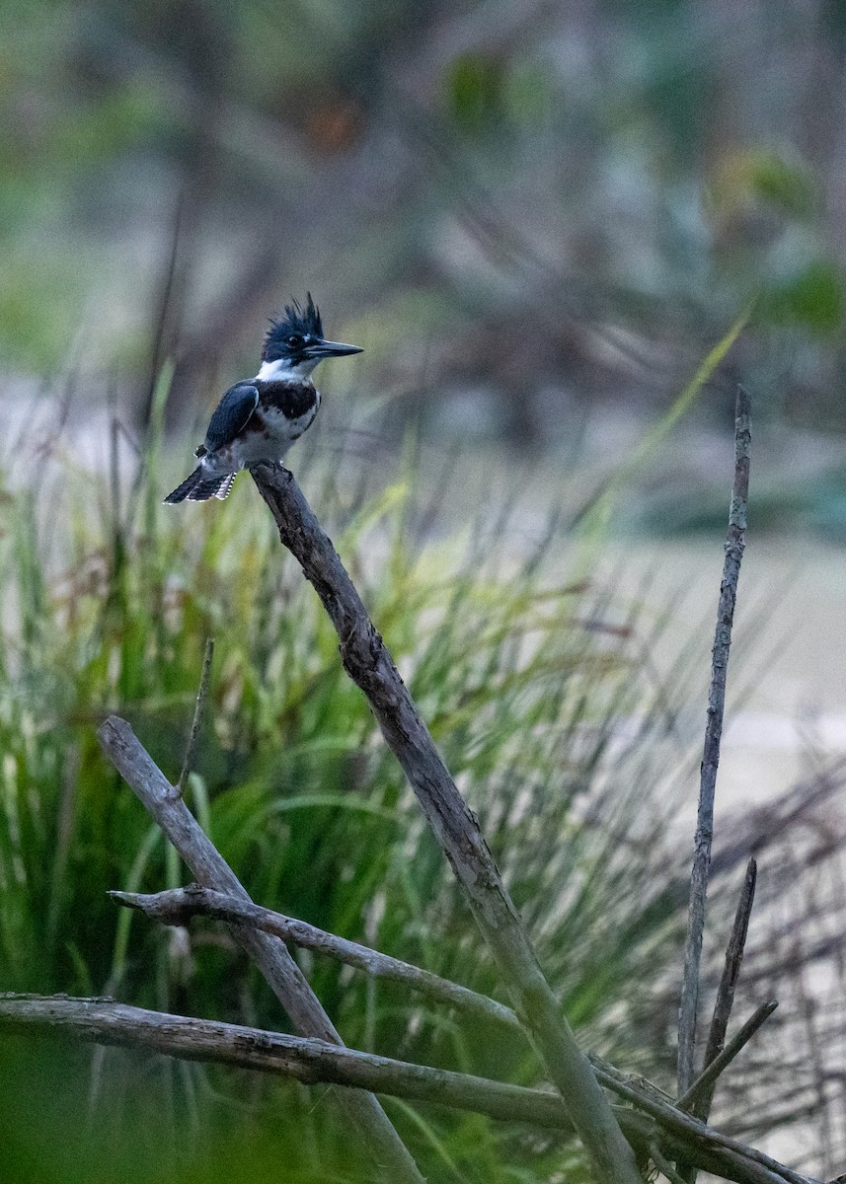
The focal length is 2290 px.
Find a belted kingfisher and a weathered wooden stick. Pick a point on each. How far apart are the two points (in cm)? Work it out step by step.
Belted kingfisher: at (265, 407), depth: about 246.8 cm
Weathered wooden stick: at (716, 736), depth: about 238.8 cm
Offset across the image: about 59.0 cm
Depth offset = 246.8 - 238.8 = 8.0 cm
Straight-line distance = sqrt(offset across the image^2 + depth offset^2) = sqrt(59.0^2 + 8.0^2) = 59.5 cm
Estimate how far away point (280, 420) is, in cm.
248.3
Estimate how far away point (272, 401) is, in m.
2.475
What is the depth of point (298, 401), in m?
2.507
